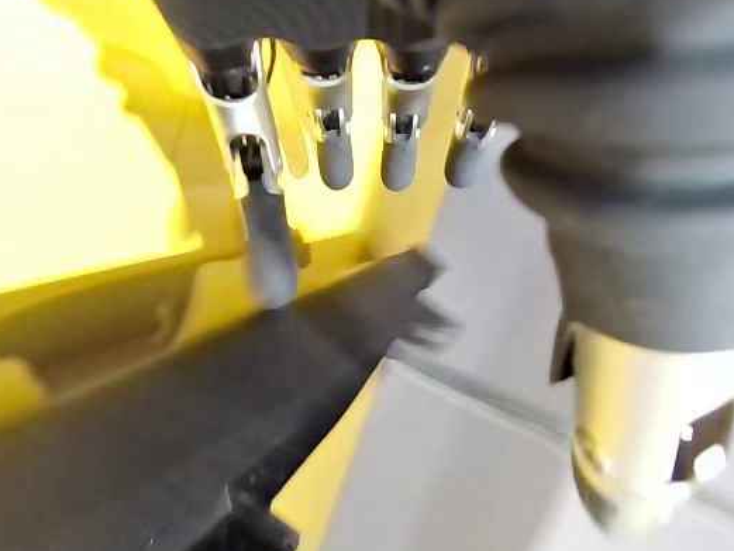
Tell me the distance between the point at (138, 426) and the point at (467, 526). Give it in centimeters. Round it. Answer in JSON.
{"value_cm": 54}
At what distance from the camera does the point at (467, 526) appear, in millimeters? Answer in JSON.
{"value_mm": 536}
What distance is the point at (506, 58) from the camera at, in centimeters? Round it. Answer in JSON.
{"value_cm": 5}
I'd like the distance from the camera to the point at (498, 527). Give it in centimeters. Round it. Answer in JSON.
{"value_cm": 53}
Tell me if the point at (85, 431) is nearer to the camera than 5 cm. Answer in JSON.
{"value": false}
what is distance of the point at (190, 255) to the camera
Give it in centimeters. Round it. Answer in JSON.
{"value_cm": 16}
